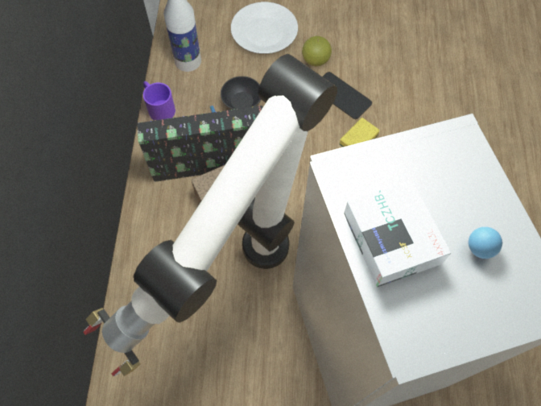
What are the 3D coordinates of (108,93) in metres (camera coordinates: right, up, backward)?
(-0.555, 0.376, -1.890)

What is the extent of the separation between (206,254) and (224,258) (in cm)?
50.4

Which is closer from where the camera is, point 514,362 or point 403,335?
point 403,335

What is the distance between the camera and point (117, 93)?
1.991 meters

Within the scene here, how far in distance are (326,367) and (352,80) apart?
2.647 ft

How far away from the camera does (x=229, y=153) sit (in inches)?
52.80

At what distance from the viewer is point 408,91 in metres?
1.530

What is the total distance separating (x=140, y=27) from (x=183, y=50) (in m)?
0.898

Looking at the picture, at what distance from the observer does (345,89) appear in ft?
4.996

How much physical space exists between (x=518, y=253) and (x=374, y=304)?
19.9 cm

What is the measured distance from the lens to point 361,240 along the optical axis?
68.8cm

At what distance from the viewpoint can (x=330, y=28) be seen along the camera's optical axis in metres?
1.627

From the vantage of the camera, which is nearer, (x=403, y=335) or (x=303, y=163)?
(x=403, y=335)

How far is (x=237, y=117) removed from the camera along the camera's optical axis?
1.260 m

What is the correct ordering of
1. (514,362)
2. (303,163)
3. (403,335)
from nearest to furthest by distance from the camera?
(403,335) → (514,362) → (303,163)

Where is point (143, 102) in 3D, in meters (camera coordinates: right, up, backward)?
(-0.346, 0.274, -1.509)

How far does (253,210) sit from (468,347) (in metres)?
0.578

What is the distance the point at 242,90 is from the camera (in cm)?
152.1

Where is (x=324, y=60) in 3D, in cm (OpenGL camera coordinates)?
(14.9, 39.2, -152.2)

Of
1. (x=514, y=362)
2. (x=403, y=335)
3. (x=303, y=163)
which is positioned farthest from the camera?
(x=303, y=163)

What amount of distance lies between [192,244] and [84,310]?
3.588ft

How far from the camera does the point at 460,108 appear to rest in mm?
1507
